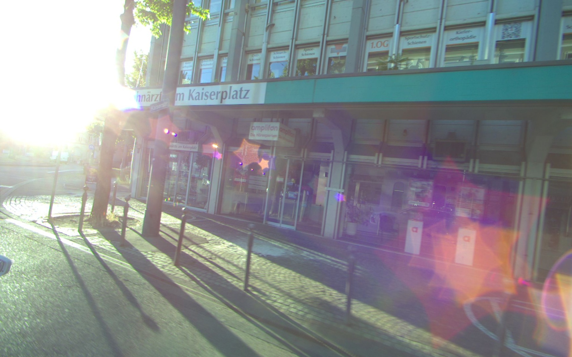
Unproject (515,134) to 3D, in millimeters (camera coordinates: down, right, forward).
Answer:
(-1264, 5732, 7372)

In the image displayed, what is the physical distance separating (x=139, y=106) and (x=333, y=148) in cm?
657

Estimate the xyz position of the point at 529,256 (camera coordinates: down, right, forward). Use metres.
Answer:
(1.53, 5.47, 6.63)

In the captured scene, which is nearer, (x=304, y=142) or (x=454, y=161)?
(x=454, y=161)

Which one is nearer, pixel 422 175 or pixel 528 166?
pixel 528 166

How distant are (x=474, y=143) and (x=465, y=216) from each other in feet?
6.01

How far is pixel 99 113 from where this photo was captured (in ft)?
38.1

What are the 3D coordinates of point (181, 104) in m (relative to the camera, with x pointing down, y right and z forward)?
(-2.39, -3.20, 8.88)

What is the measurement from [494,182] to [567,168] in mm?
4975

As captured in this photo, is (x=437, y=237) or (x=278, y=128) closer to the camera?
(x=278, y=128)

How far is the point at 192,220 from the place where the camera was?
31.0 ft

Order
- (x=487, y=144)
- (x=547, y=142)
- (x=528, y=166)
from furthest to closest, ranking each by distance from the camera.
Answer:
1. (x=487, y=144)
2. (x=528, y=166)
3. (x=547, y=142)

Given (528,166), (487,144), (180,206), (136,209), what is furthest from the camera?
(180,206)

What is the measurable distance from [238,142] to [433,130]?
6625mm

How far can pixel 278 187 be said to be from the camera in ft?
47.7

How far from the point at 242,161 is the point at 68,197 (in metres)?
6.83

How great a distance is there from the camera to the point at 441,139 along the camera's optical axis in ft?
26.5

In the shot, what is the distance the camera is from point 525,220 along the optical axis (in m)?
6.71

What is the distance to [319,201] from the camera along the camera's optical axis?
9736 mm

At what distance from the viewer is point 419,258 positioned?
7641 millimetres

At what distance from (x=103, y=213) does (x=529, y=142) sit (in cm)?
1052

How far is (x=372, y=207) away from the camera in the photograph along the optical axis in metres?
11.2

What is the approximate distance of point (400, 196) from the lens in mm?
12805
